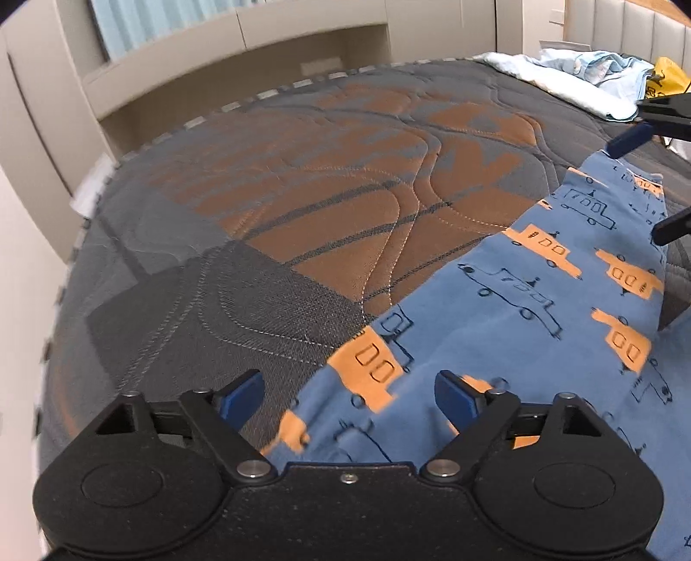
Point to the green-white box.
not in the image

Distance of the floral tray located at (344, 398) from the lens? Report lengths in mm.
no floral tray in view

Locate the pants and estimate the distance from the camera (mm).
(518, 303), 217 millimetres

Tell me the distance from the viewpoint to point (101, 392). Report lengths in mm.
~219 millimetres

